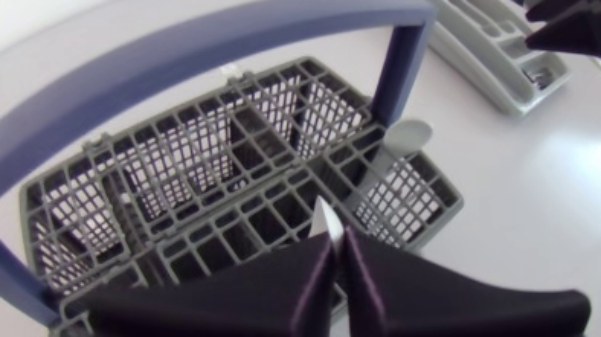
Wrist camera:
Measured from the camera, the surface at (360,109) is two hundred thirteen millimetres away.
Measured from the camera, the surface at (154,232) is one hundred fifty-five millimetres away.
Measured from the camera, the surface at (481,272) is two hundred eighty-seven millimetres away.
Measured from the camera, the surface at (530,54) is four hundred seventy-five millimetres away.
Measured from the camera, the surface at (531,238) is three hundred twelve millimetres away.
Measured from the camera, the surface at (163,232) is one hundred fifty-one millimetres away.
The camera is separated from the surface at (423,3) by one hundred thirty-one millimetres.
